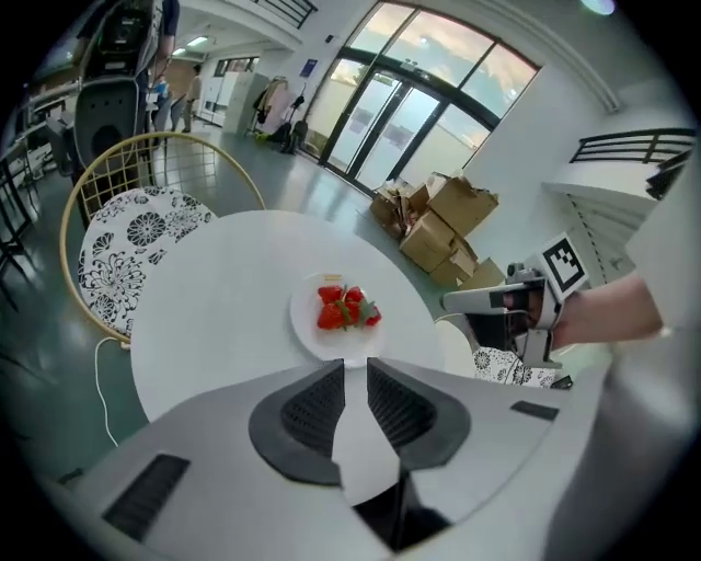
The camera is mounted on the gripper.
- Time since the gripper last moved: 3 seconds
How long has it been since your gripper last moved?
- 3 seconds
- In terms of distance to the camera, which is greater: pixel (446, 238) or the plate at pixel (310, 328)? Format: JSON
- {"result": "pixel (446, 238)"}
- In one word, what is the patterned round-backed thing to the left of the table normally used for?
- Sitting
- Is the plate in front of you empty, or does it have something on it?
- It has something on it
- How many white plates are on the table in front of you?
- Just one
